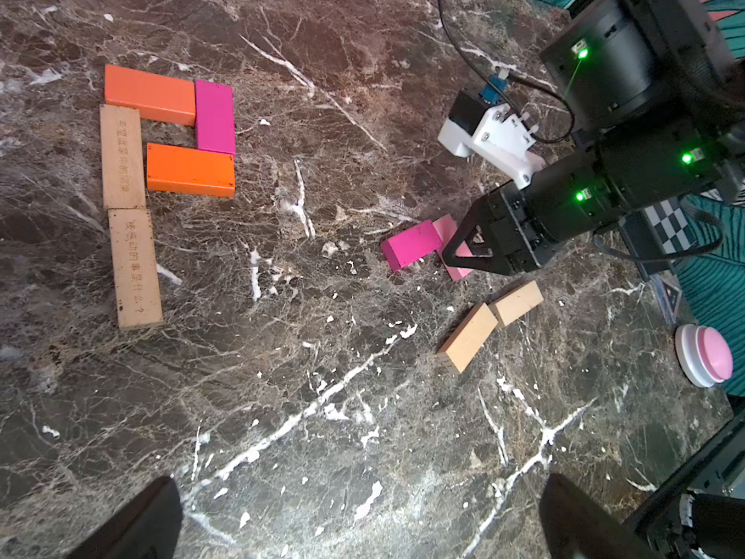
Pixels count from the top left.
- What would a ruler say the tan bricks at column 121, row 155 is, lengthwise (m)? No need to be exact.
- 0.07 m
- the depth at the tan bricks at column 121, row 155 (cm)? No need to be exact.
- 26 cm
